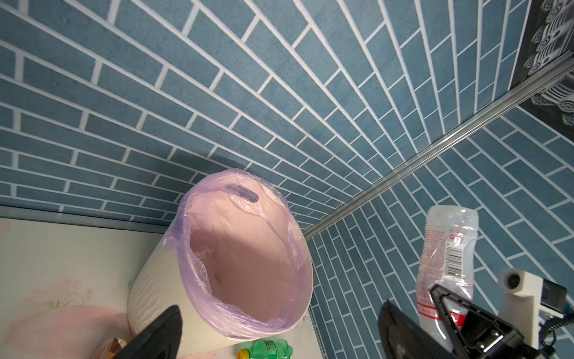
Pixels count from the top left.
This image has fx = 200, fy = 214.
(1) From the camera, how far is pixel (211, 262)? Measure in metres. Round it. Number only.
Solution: 0.55
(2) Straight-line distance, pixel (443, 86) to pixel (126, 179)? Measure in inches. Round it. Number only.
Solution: 28
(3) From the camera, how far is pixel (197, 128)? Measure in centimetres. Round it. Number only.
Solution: 37
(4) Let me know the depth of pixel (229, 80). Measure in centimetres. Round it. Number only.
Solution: 32
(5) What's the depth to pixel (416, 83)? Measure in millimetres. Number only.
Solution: 432
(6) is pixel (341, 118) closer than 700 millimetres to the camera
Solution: yes
